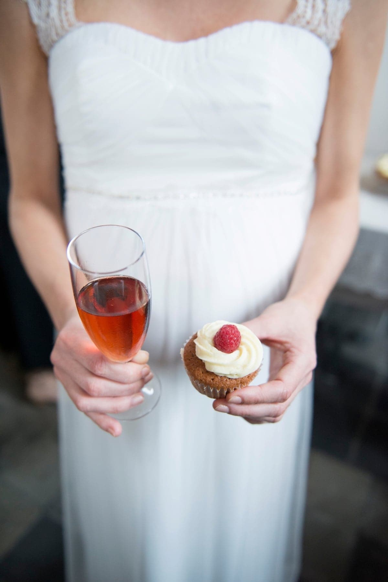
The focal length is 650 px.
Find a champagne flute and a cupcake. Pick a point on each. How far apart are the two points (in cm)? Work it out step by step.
Champagne flute: pixel (114, 297), depth ≈ 55.2 cm
Cupcake: pixel (221, 358), depth ≈ 60.0 cm
Offset across the image ≈ 10.9 cm
Depth offset = 60.0 - 55.2 = 4.8 cm
Total distance = √(offset across the image² + depth offset²) = √(10.9² + 4.8²) = 11.9 cm
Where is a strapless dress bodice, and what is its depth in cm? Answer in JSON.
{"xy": [188, 109], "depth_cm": 68.4}
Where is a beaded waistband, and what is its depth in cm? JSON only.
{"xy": [196, 193], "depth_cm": 72.2}
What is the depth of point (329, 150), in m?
0.733
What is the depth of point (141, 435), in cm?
73.5
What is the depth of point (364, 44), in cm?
66.9
